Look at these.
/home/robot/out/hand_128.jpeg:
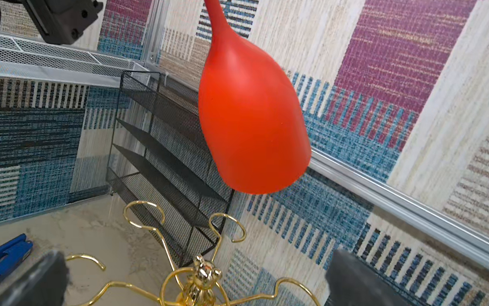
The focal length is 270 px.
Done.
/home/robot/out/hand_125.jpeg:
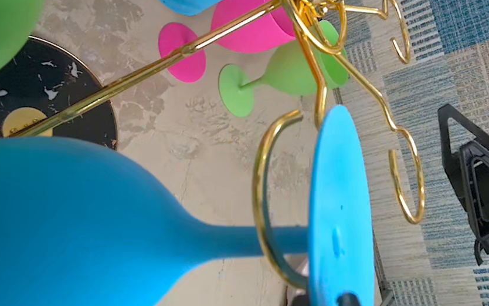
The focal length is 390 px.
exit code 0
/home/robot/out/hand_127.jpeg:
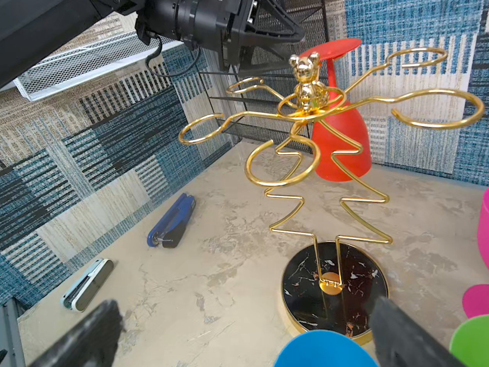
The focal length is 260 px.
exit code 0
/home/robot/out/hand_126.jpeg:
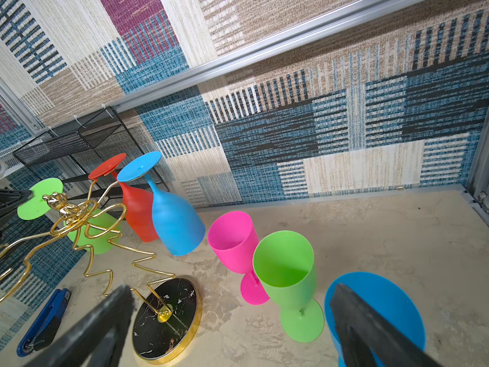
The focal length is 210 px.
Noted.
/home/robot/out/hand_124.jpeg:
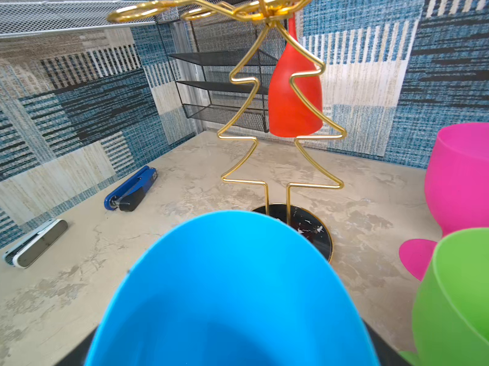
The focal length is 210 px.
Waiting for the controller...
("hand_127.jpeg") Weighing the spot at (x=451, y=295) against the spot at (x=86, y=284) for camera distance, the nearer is the spot at (x=451, y=295).
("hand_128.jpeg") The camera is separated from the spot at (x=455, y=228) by seventeen inches.
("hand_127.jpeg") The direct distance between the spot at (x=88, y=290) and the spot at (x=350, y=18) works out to twenty-nine inches.
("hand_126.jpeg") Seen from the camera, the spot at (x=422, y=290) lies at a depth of fourteen inches.
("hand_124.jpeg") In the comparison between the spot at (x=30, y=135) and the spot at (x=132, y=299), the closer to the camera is the spot at (x=132, y=299).
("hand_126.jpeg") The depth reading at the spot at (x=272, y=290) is ten inches.
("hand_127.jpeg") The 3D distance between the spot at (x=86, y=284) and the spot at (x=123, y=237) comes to six inches.
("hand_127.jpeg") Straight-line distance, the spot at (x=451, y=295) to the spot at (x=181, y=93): thirty inches.
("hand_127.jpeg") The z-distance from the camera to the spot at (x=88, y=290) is twenty-one inches.
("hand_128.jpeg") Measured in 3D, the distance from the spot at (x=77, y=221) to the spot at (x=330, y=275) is twenty-nine inches.
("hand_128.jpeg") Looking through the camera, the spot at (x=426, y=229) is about seventeen inches away.
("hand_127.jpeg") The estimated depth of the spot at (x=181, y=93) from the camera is thirty-one inches.
